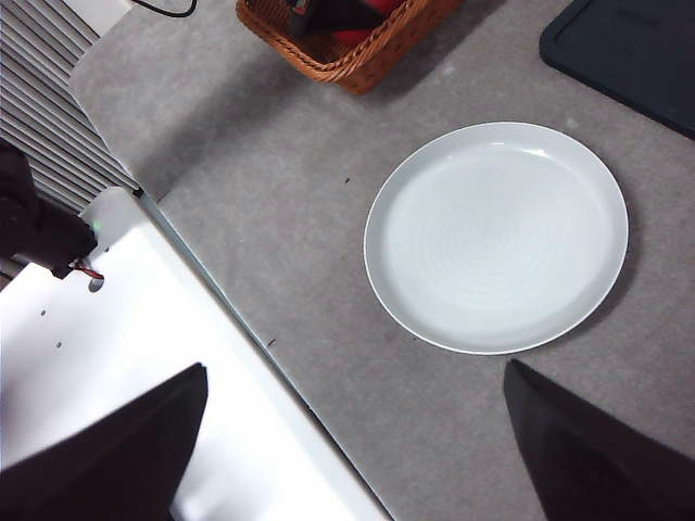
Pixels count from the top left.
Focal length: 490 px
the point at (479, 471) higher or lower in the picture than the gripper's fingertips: Lower.
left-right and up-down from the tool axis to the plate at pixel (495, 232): Right: 10.4 cm; down: 4.3 cm.
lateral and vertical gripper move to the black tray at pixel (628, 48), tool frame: Right: 21.3 cm; up: 8.7 cm.
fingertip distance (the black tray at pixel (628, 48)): 39.0 cm.
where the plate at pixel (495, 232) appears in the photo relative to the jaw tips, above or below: Above.
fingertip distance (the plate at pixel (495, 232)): 27.1 cm.
